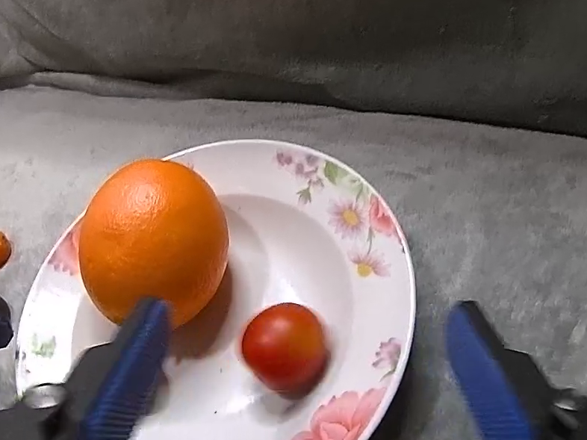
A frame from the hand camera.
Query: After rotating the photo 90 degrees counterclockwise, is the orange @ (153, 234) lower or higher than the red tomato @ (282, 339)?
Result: lower
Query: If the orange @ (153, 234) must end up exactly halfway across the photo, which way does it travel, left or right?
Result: right
